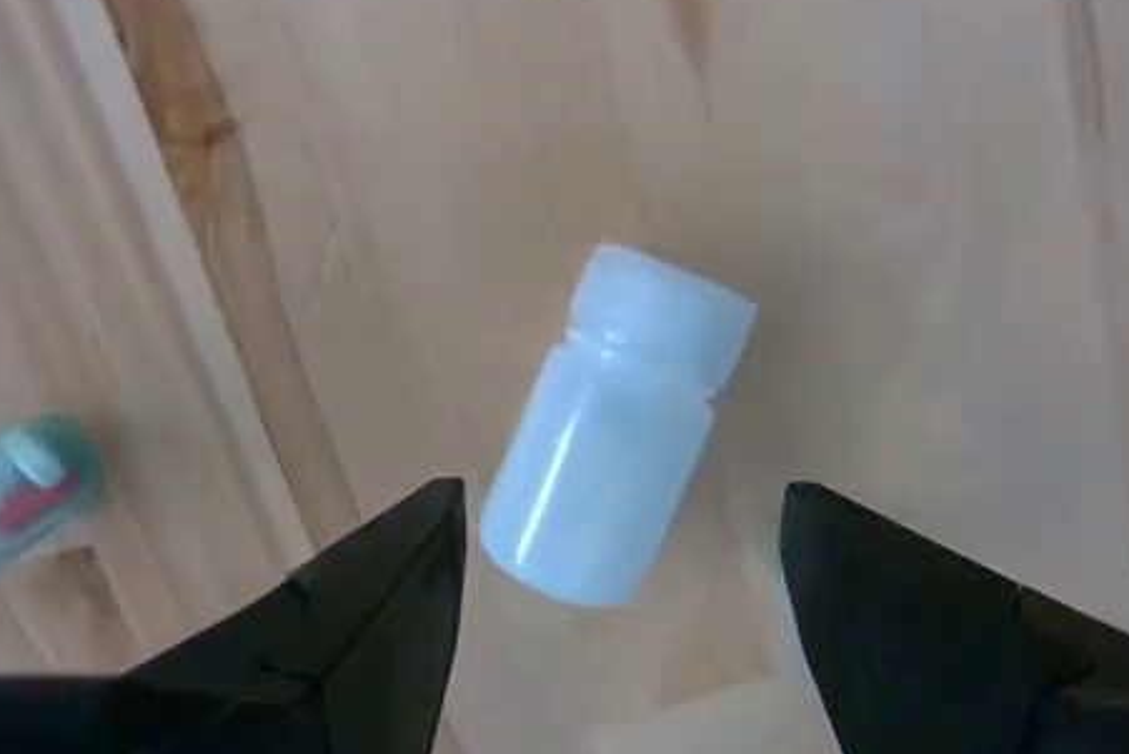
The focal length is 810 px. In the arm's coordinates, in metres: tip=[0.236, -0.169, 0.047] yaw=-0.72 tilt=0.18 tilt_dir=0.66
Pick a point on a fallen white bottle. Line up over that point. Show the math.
Fallen white bottle: pixel (607, 459)
Where the gripper would land: (616, 452)
Gap right in the picture ≈ -0.002 m
Gap up in the picture ≈ -0.001 m
Picture right, in the arm's axes = (cos(yaw), sin(yaw)) = (cos(-0.72), sin(-0.72)) = (0.752, -0.659)
Picture up, in the arm's axes = (-sin(yaw), cos(yaw)) = (0.659, 0.752)
Move = gap right * picture right + gap up * picture up = -0.002 * (0.752, -0.659) + (-0.001) * (0.659, 0.752) = (-0.002, 0.001) m
Goal = tip + move = (0.236, -0.169) + (-0.002, 0.001) = (0.234, -0.168) m
Distance to move = sqrt((-0.002)^2 + 0.001^2) = 0.002 m
Lined up to begin with (within 0.02 m)? 0.002 < 0.02, so yes
